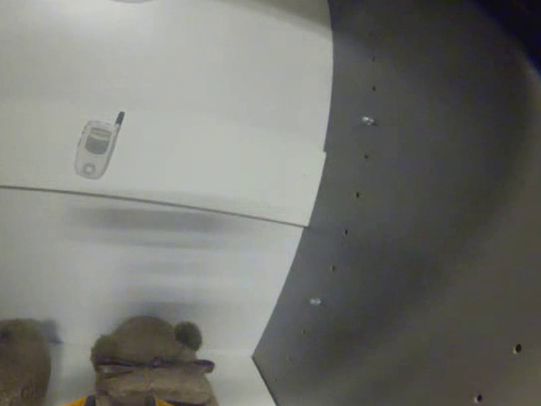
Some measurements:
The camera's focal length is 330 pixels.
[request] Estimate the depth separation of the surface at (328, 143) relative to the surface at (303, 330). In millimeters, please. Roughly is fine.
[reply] 38
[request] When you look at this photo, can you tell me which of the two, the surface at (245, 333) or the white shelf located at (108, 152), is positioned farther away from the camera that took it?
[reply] surface at (245, 333)
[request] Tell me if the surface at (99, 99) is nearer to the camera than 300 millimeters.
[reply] Yes.
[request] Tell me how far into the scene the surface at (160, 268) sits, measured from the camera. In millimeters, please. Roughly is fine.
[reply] 252
